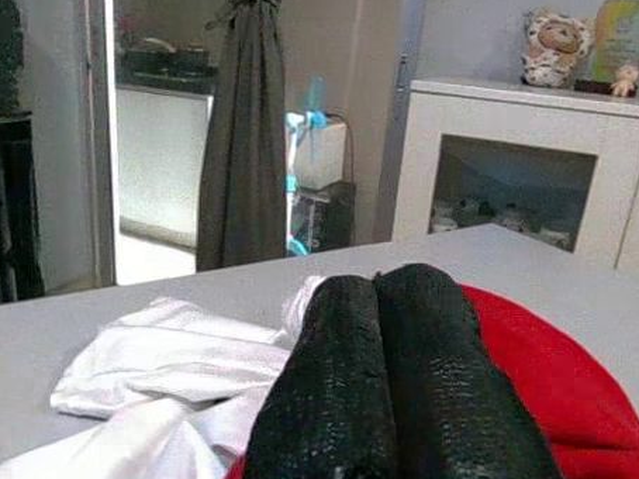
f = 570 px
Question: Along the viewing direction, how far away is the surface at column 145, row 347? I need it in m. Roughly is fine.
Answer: 0.36 metres

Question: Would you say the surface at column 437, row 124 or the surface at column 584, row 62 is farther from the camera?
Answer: the surface at column 584, row 62

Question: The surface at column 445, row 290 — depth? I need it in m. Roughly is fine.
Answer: 0.09 metres

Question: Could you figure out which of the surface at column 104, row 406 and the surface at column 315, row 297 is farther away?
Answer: the surface at column 104, row 406

